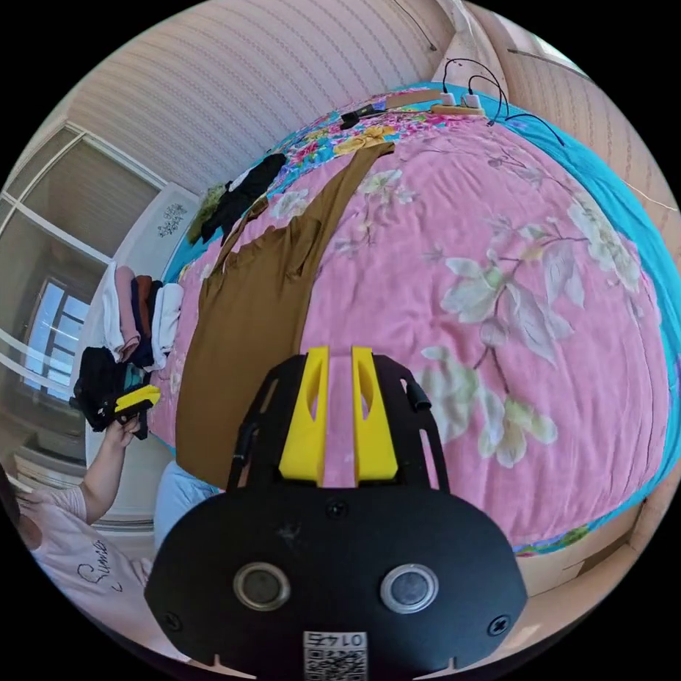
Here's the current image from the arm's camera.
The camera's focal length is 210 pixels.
### The surface at (x=346, y=291) — depth?
10.6 inches

### What's the distance to the surface at (x=368, y=234) from the camera position?
11.5 inches

### Tell me the distance from the viewpoint to the surface at (x=231, y=378).
13.1 inches

### Need depth of the surface at (x=336, y=216) from the camera.
12.7 inches

### hey which is further back, the surface at (x=332, y=479) or the surface at (x=229, y=262)
the surface at (x=229, y=262)

### please estimate depth for the surface at (x=449, y=397)
6.8 inches

